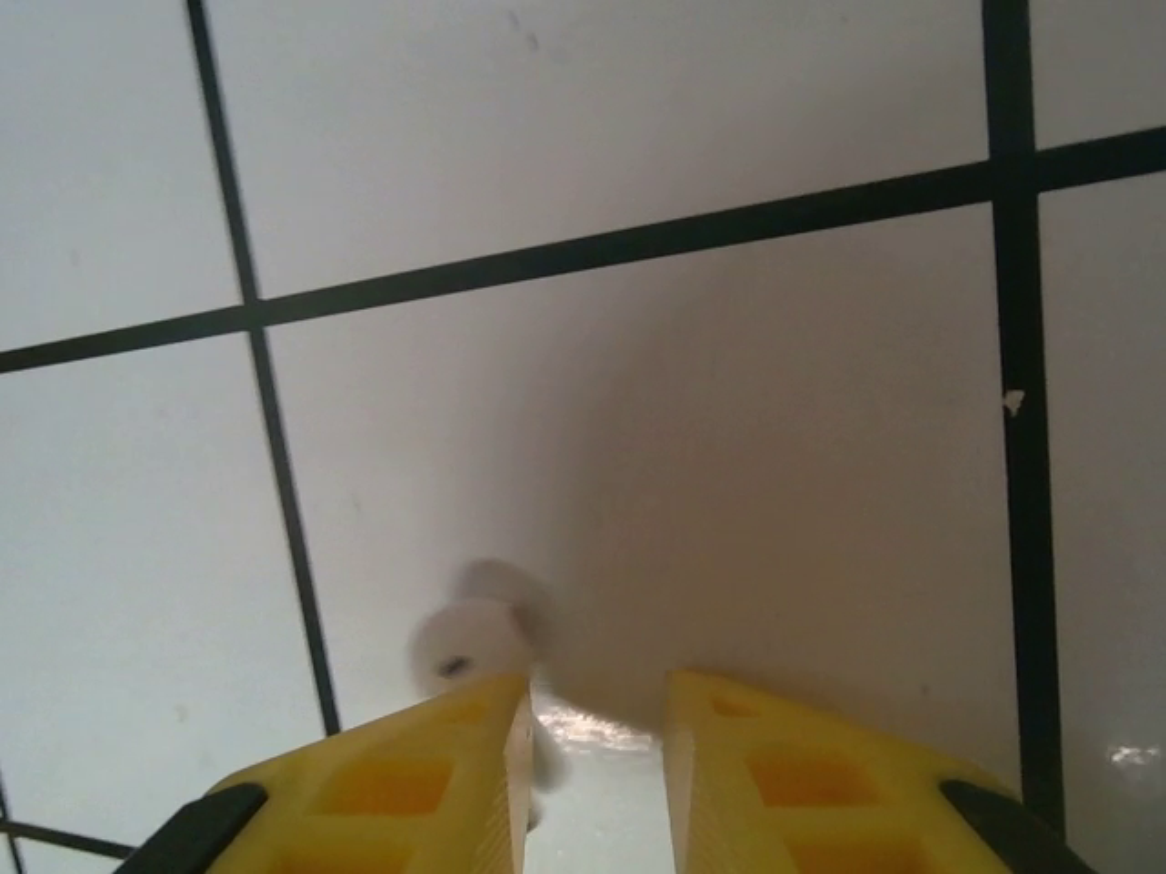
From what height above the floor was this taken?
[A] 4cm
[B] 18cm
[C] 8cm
C
